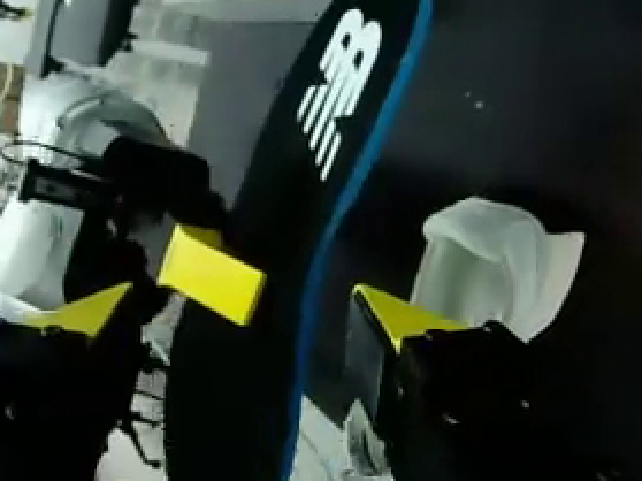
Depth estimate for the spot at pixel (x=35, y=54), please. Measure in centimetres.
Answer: Around 265.4 cm.
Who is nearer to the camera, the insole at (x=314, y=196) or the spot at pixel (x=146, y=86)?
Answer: It looks like the insole at (x=314, y=196) is nearer.
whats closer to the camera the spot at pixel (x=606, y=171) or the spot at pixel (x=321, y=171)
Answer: the spot at pixel (x=321, y=171)
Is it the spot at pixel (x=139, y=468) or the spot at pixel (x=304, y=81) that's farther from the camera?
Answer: The spot at pixel (x=139, y=468), it's more distant.
